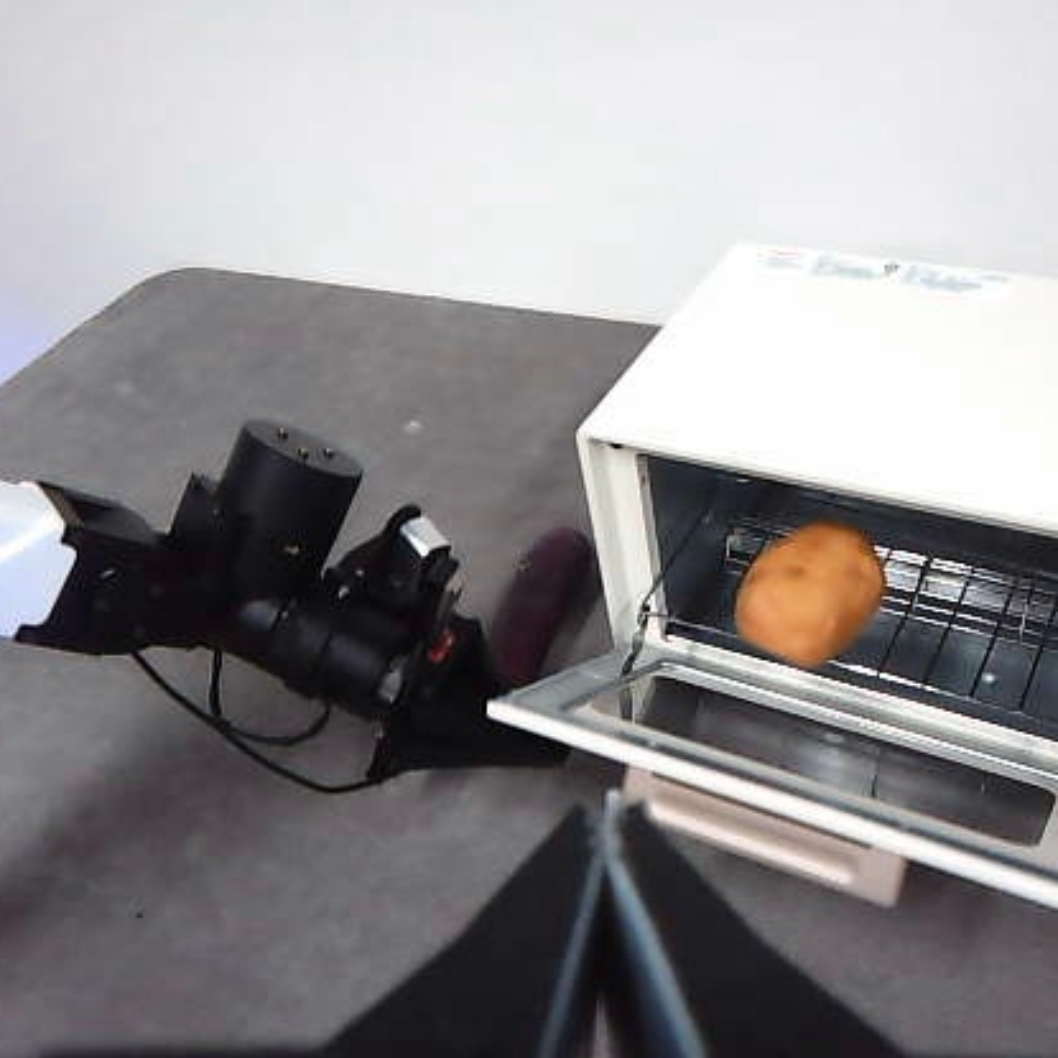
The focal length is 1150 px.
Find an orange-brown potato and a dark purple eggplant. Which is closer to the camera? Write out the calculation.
Orange-brown potato: at (809, 590), depth ≈ 56.9 cm
Dark purple eggplant: at (539, 590), depth ≈ 74.5 cm
Comparison: 56.9 < 74.5
Answer: orange-brown potato
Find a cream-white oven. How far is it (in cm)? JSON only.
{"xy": [1005, 358], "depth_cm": 58.6}
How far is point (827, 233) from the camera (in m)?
0.903
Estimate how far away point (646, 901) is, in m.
0.104
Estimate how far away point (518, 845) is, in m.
0.646
